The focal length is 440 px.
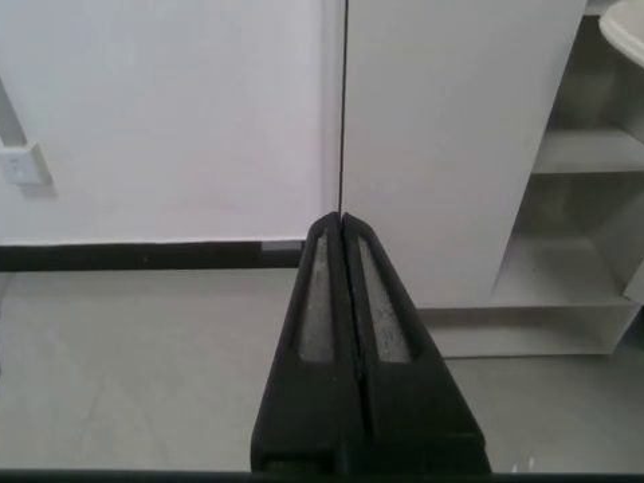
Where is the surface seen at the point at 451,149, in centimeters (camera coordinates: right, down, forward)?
(12.8, -9.2, 44.2)

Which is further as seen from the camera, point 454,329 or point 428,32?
point 454,329

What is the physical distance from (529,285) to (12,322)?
2.595 ft

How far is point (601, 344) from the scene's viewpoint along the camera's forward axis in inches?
26.39

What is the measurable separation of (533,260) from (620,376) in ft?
0.690

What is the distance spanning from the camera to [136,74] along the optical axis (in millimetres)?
589

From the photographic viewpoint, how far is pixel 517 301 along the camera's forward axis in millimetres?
596

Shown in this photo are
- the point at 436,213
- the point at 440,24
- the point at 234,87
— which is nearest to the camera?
the point at 440,24

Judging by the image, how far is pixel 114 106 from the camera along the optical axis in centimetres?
61.0

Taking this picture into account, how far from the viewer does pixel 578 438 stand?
22.53 inches

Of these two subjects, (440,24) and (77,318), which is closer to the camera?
(440,24)

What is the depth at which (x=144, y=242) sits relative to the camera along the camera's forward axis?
734mm

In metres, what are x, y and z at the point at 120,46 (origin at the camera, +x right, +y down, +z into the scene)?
(-0.269, -0.260, 0.570)

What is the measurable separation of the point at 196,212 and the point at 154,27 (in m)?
0.276

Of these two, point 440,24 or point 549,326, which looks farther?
point 549,326

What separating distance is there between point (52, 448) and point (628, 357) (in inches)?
32.42

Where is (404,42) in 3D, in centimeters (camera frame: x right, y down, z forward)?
(7.0, -17.1, 37.7)

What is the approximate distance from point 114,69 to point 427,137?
1.426 ft

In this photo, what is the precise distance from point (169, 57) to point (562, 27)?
46.2 cm

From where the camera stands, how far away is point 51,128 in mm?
622

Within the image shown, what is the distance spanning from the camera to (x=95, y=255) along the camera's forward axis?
28.96 inches

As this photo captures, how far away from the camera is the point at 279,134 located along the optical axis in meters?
0.646

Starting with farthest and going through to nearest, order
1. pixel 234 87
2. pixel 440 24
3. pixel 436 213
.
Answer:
pixel 234 87 → pixel 436 213 → pixel 440 24
